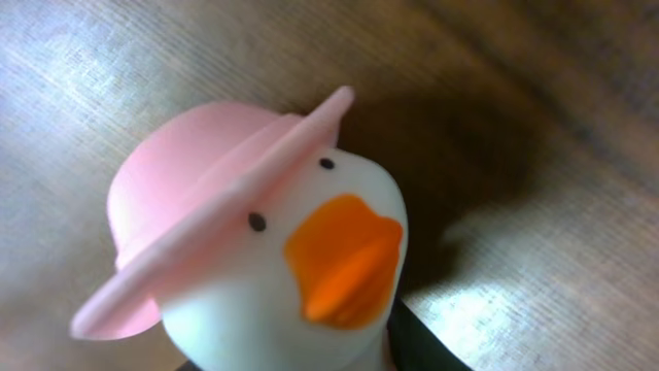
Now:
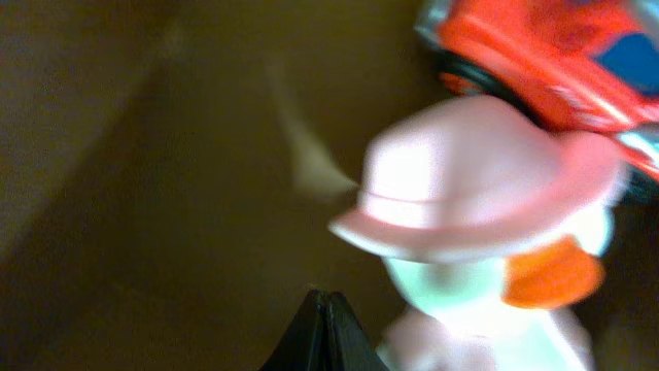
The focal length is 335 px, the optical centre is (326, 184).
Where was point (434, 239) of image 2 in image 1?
moved
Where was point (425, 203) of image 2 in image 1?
moved
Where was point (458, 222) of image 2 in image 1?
moved
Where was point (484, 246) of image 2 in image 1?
moved
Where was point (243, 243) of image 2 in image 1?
out of view
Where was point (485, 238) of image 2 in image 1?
moved
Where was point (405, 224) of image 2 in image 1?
moved
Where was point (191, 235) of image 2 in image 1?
out of view
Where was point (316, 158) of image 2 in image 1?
out of view
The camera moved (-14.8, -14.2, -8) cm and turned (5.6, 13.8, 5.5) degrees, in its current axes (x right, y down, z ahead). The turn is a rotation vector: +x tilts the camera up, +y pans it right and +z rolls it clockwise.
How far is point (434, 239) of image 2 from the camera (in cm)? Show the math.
In image 1: it moved, so can't triangulate
Depth by eye ≈ 8.2 cm
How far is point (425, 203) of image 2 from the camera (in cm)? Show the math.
In image 1: it moved, so can't triangulate
Depth by eye ≈ 8.5 cm
